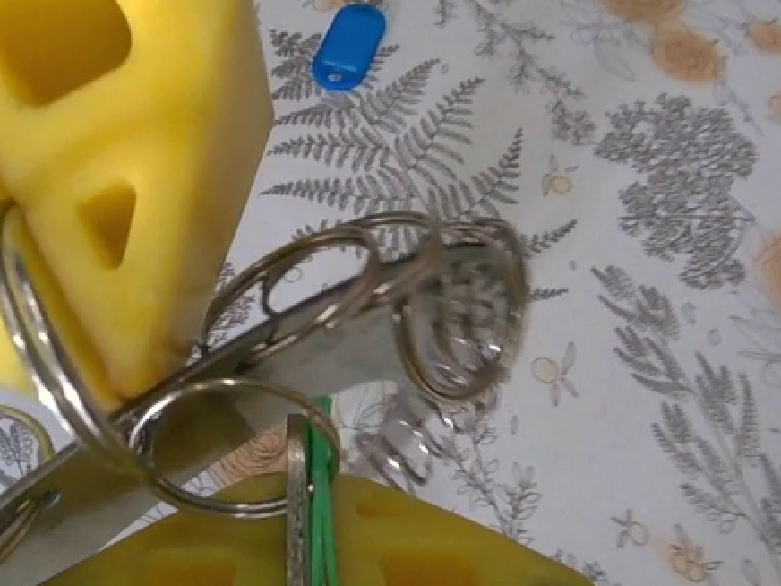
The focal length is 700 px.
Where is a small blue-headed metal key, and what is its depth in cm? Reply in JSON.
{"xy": [346, 54], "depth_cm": 28.3}
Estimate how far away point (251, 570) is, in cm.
6.8
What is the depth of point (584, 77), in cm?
28.2
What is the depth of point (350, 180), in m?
0.26
